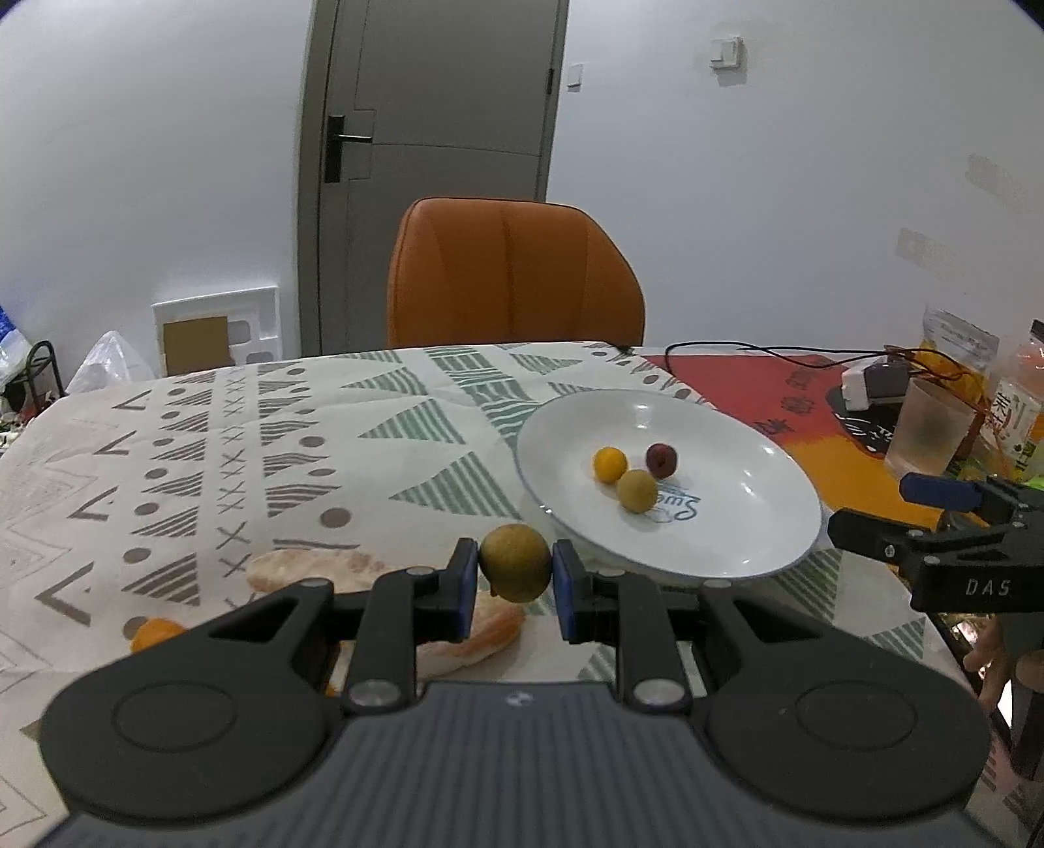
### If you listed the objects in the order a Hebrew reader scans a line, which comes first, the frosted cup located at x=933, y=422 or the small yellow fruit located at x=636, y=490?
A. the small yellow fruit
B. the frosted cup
B

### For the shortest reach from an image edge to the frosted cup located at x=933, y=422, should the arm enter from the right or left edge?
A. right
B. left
A

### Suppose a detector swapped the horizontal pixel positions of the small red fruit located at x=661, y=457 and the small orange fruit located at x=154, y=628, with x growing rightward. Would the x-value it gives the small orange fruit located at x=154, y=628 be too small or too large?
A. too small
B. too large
B

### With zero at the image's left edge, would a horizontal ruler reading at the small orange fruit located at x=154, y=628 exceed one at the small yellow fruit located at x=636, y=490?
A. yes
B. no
B

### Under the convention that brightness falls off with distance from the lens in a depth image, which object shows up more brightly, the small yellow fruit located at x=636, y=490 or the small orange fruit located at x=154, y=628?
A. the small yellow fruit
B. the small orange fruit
B

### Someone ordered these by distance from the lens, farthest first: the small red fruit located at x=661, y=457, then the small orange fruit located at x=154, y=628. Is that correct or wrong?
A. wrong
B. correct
B

